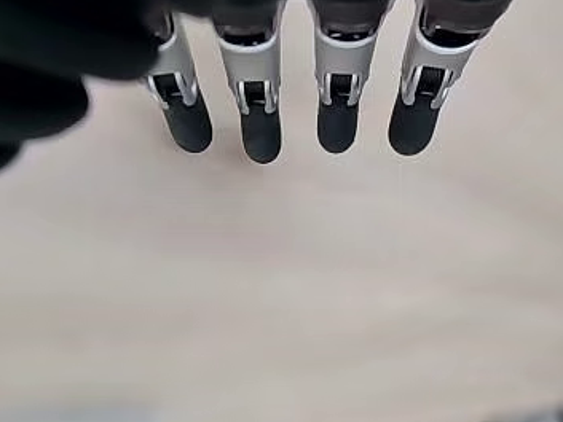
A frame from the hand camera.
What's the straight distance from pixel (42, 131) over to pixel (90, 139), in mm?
164

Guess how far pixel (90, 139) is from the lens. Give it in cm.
21.2

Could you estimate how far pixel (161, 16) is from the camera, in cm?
6.6

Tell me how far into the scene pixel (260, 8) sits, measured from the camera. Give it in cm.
8.6

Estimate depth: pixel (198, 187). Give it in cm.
25.2

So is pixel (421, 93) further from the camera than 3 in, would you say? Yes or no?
yes

